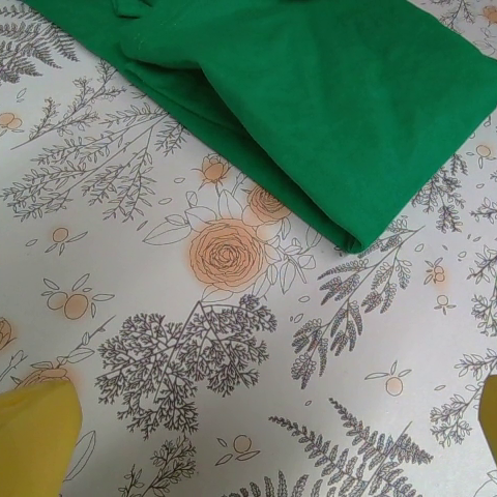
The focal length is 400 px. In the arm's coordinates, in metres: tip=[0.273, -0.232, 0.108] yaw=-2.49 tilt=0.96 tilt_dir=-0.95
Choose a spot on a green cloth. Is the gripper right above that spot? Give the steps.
Green cloth: pixel (338, 100)
Where the gripper would land: (269, 431)
Error right in the image ≈ 0.040 m
Error up in the image ≈ 0.169 m
Image right, in the arm's axes = (cos(yaw), sin(yaw)) = (cos(-2.49), sin(-2.49)) = (-0.795, -0.606)
Image up, in the arm's axes = (-sin(yaw), cos(yaw)) = (0.606, -0.795)
Move = error right × image right + error up × image up = 0.040 × (-0.795, -0.606) + 0.169 × (0.606, -0.795) = (0.071, -0.159) m
Goal = tip + move = (0.273, -0.232) + (0.071, -0.159) = (0.344, -0.391) m
Distance to move = √(0.071² + (-0.159)²) = 0.174 m
Lined up (within 0.02 m)? 0.174 ≥ 0.02, so no
